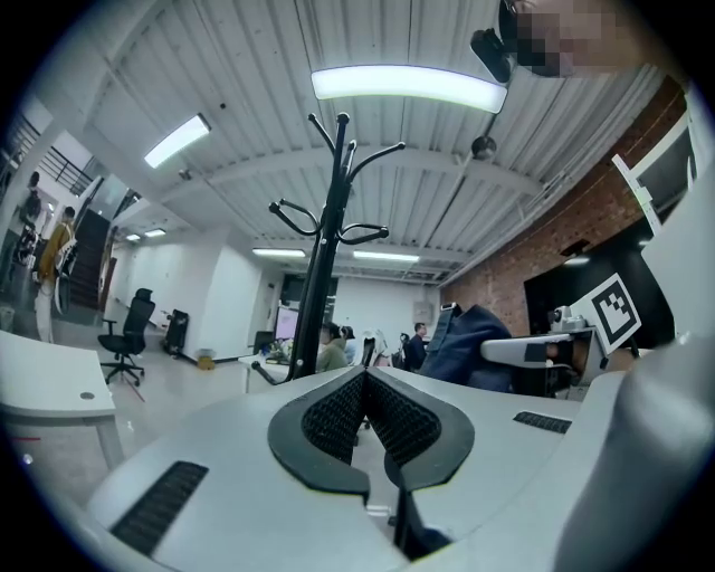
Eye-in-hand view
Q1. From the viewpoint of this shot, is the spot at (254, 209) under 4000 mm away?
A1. Yep.

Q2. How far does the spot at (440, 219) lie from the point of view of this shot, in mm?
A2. 2471 mm.

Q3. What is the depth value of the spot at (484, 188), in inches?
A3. 66.6 in.

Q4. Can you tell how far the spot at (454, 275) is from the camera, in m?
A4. 3.579 m.

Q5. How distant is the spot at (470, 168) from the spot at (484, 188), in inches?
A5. 22.0 in.

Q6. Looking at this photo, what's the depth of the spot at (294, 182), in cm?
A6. 202.1 cm.

